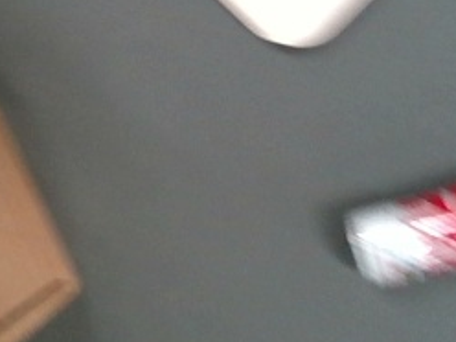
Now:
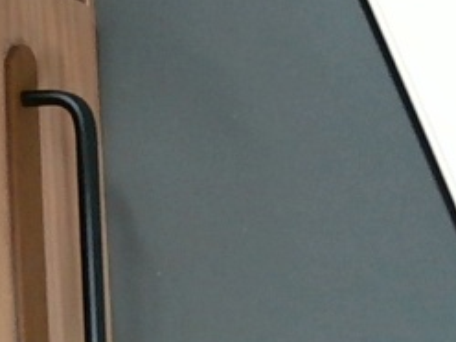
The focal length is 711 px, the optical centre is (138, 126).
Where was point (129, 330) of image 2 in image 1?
[32, 152]
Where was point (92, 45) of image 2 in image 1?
out of view
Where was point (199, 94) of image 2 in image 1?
out of view
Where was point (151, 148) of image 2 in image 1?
out of view
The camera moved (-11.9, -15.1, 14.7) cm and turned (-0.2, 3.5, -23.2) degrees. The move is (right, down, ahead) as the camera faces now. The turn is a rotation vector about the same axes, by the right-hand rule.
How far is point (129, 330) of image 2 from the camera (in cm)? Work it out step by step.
Match in image 1: (32, 152)
Lens distortion: small
With the camera's turn undone = (32, 152) rotated by (0.2, -3.5, 23.2) degrees = (-13, 97)
Disparity in y = 97 − 330 = -233 px
Pixels from centre = 97 − 126 = -29 px
Depth = (focal length × move down − pixels from centre × move ahead) ÷ disparity = (711 × (-15.1) − (-29) × 14.7) ÷ (-233) = (-10736.1 − (-426.3)) ÷ (-233) = -10309.8 ÷ (-233) = 44.2 cm
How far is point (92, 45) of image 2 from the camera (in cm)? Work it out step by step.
Match in image 1: out of view, so can't triangulate
Depth by eye ≈ 42.8 cm
